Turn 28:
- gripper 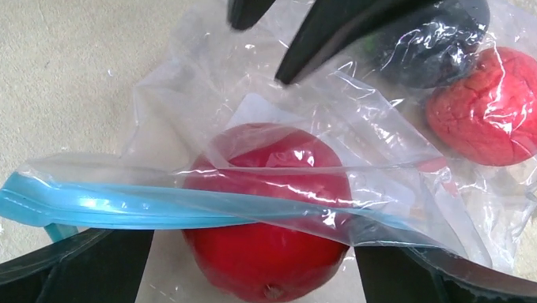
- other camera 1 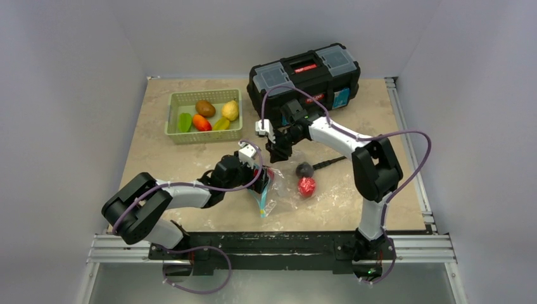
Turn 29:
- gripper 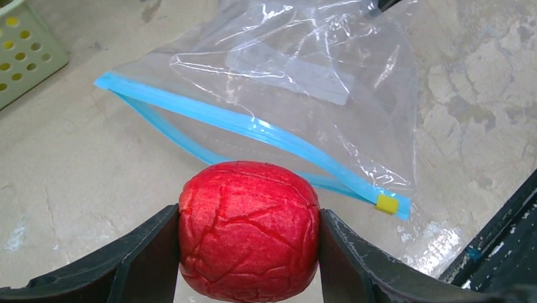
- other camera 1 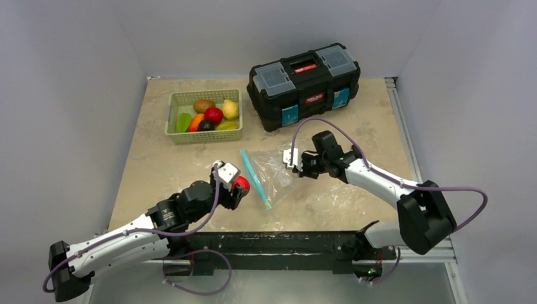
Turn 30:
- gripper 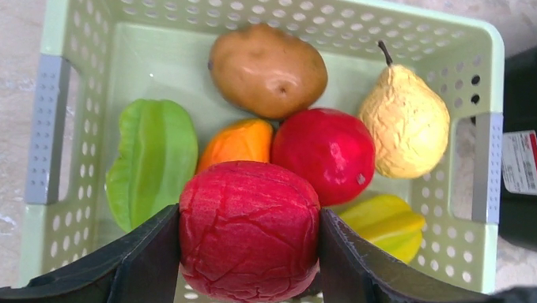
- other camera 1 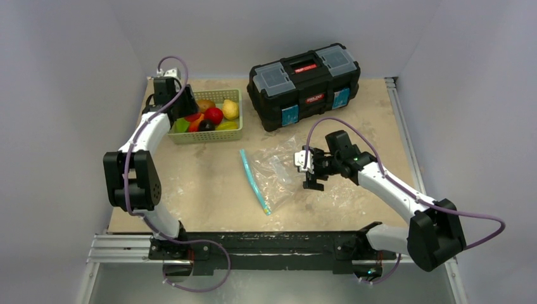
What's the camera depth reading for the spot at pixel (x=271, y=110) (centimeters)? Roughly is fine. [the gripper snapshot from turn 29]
About 32cm.
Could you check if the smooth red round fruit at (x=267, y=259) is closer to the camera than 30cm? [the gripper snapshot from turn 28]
Yes.
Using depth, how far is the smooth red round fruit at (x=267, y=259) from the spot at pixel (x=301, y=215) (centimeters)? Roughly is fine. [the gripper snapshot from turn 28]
About 2cm.
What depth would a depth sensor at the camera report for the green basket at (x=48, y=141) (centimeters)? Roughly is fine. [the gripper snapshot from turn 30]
About 18cm.
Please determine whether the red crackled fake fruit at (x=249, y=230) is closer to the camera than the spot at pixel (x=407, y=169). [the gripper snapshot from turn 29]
Yes.
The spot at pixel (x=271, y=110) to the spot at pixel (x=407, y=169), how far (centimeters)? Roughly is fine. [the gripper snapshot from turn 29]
About 14cm.
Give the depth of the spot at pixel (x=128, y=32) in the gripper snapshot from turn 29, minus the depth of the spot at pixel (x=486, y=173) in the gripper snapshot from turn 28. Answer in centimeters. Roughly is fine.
11cm.
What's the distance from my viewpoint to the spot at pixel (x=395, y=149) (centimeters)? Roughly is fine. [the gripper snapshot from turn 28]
About 21cm.
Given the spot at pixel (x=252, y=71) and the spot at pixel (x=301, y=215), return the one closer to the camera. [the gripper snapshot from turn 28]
The spot at pixel (x=301, y=215).
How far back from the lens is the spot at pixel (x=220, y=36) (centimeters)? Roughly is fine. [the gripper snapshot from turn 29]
About 35cm.
